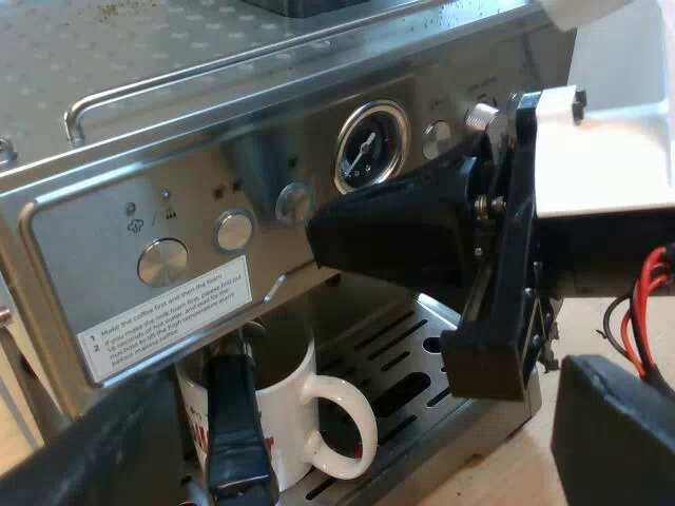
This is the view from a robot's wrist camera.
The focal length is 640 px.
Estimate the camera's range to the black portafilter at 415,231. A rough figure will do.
~9 inches
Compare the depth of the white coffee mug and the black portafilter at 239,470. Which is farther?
the white coffee mug
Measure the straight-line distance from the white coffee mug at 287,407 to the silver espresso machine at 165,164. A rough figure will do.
~7 inches
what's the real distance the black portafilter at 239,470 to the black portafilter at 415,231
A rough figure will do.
~5 inches
